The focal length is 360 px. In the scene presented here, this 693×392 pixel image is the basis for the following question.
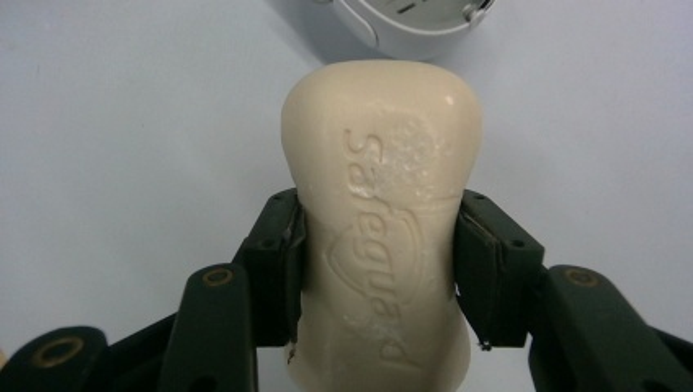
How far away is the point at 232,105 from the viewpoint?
0.699 ft

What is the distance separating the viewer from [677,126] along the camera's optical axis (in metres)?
0.211

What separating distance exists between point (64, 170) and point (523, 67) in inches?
11.06

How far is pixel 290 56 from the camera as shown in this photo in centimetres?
22.0

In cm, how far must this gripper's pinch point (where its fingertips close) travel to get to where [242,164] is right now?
11.9

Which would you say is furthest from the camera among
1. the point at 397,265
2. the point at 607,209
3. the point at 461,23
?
the point at 607,209

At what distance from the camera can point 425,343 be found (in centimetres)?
7.2

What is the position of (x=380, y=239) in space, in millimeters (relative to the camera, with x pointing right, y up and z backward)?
(7, -9, -71)

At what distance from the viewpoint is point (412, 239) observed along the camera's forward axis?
71 millimetres

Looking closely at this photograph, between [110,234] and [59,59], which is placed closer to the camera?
[110,234]

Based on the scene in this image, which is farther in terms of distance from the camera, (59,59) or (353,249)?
(59,59)

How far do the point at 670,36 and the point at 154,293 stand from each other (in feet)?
1.138

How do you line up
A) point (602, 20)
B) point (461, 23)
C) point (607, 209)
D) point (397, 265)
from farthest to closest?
point (602, 20) → point (607, 209) → point (461, 23) → point (397, 265)

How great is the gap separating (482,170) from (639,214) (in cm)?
9.2

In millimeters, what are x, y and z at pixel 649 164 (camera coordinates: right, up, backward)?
(178, 18, -206)

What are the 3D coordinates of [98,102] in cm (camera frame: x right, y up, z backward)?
(-14.9, 5.7, -21.3)

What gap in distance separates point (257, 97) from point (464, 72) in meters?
0.127

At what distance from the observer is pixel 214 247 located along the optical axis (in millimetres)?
196

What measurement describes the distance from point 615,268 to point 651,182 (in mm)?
57

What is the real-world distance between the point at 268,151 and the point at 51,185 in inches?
4.96

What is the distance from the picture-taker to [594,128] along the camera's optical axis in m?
0.211

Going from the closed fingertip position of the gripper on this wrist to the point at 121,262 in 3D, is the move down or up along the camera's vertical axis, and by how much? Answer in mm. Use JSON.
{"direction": "down", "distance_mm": 30}

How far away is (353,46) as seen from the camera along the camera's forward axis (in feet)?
0.725

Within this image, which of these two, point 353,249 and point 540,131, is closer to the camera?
point 353,249

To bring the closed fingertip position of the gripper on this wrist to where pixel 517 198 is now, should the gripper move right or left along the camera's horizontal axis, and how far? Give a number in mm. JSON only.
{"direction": "right", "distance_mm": 89}

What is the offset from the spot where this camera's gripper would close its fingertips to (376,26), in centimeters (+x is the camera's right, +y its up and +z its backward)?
(0.7, 9.3, -6.9)

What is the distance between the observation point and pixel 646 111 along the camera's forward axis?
21.3cm
